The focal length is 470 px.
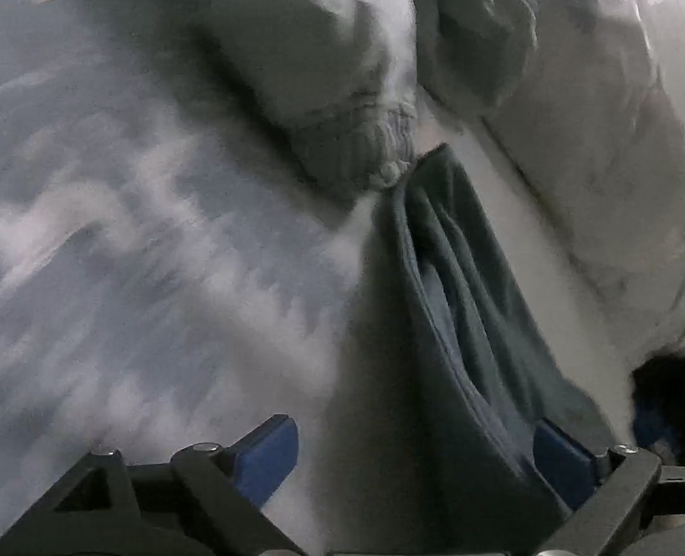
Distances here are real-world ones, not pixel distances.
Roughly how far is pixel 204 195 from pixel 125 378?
70 millimetres

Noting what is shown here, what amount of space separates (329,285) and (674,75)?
4.446 ft

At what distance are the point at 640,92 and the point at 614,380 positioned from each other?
46.8cm

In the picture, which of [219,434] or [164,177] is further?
[164,177]

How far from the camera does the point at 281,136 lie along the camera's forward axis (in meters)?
0.201

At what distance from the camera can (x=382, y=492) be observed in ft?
0.514

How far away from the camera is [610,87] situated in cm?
53.0

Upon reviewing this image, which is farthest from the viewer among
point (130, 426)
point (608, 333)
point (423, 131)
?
point (608, 333)

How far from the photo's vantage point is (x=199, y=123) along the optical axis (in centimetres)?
16.4

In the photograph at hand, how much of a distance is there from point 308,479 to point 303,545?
0.021 metres

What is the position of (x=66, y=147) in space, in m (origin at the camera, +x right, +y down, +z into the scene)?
(-0.082, -0.039, 0.117)

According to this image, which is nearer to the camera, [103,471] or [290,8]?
[103,471]

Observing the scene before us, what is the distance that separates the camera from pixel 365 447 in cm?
16.2

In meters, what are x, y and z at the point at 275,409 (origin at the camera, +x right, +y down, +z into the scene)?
(-0.022, 0.040, 0.140)

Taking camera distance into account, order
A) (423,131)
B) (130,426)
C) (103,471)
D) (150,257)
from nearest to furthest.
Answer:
(103,471)
(130,426)
(150,257)
(423,131)

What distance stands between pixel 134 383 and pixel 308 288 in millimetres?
82

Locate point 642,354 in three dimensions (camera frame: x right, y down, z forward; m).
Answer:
(0.642, 0.158, 0.855)

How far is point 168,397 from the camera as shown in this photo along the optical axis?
0.376ft

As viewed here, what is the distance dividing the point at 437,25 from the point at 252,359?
1.245ft

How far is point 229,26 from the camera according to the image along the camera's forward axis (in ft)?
0.549

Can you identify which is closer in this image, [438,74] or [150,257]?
[150,257]

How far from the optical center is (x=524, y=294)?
41.1cm

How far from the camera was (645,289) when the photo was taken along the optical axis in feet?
2.606
